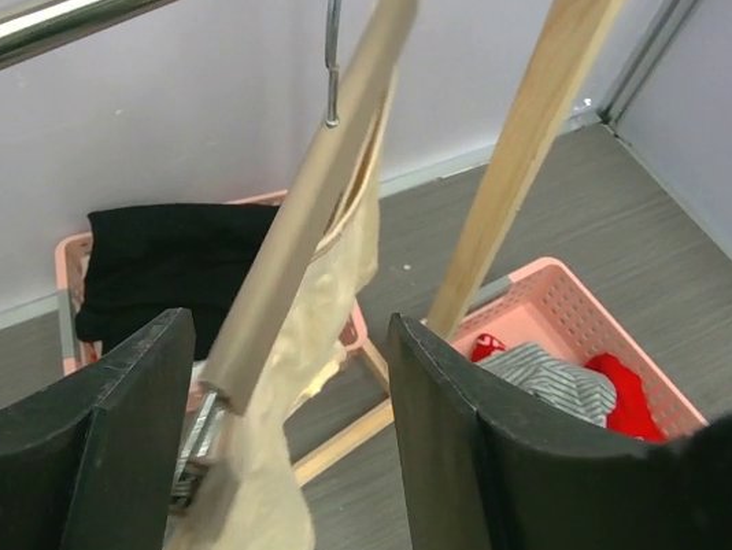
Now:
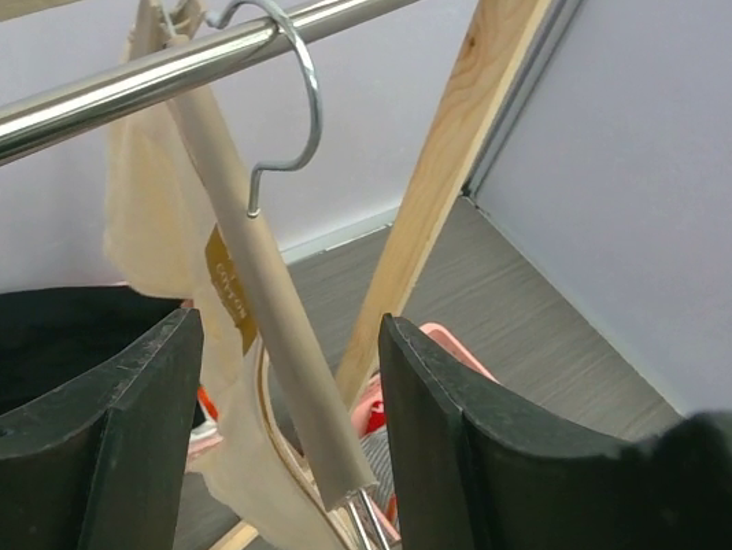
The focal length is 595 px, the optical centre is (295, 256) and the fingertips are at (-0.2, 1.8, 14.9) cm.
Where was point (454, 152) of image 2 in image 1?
[566, 59]
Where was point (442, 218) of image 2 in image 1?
[550, 135]
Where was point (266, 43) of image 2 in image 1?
out of view
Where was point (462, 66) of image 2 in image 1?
out of view
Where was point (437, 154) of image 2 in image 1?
[548, 61]
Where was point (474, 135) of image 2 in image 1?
[591, 38]
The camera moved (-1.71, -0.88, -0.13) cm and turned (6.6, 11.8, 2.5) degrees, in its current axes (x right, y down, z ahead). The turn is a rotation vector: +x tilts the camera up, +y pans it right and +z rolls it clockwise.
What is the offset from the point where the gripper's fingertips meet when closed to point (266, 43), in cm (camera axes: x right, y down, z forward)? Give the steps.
Match in image 1: out of view, so can't triangulate
Estimated depth ≈ 14.1 cm
Right of the camera = (x − centre x) × depth ÷ focal length = (266 − 295) × 14.1 ÷ 595 = -0.7 cm
Down from the camera = (y − centre y) × depth ÷ focal length = (43 − 256) × 14.1 ÷ 595 = -5.0 cm
From the fingertips = (right, down, depth) − fingertips = (-0.7, -5.0, 14.1) − (-0.2, 1.8, 14.9) = (-0.5, -6.8, -0.8) cm
Would closing now pinch that exact spot? no
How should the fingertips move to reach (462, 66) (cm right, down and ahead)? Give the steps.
Match in image 1: out of view, so can't triangulate
Estimated depth ≈ 26.1 cm
Right of the camera = (x − centre x) × depth ÷ focal length = (462 − 295) × 26.1 ÷ 595 = 7.3 cm
Down from the camera = (y − centre y) × depth ÷ focal length = (66 − 256) × 26.1 ÷ 595 = -8.3 cm
From the fingertips = (right, down, depth) − fingertips = (7.3, -8.3, 26.1) − (-0.2, 1.8, 14.9) = (7.5, -10.1, 11.2) cm
Would closing now pinch that exact spot? no
